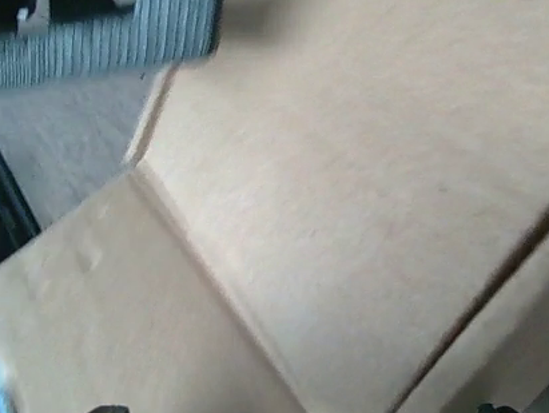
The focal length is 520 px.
Query: Guess how far the spot at (x=498, y=32) is from the lens. Measure in cm. Roughly is fine. Leave out the unit.
Result: 7
Query: Guess how far the spot at (x=54, y=107) is from the lens. Measure in cm. Roughly is fine. Leave out the unit.
Result: 38
Query: Guess how far the spot at (x=412, y=181) is from the lens. Measure in cm. Roughly is fine. Leave out the unit.
Result: 8
Query: Guess how far the spot at (x=120, y=214) is from the lens. Measure in cm. Roughly is fine. Leave out the unit.
Result: 15
Query: Guess how far the spot at (x=494, y=245) is from the lens. Measure in cm. Roughly is fine. Leave out the unit.
Result: 7
Query: Guess how far the spot at (x=330, y=292) is from the lens. Measure in cm. Roughly is fine. Leave out the unit.
Result: 9
